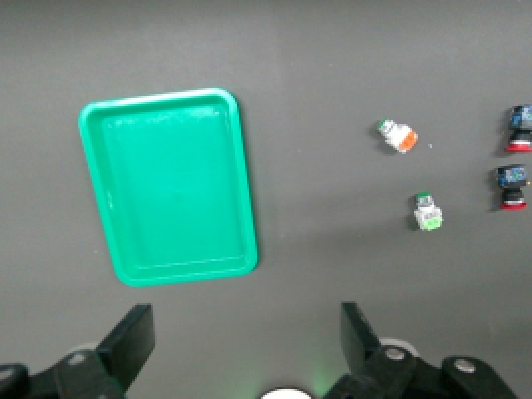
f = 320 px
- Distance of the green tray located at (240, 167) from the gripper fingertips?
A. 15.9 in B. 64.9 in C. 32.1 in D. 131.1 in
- A
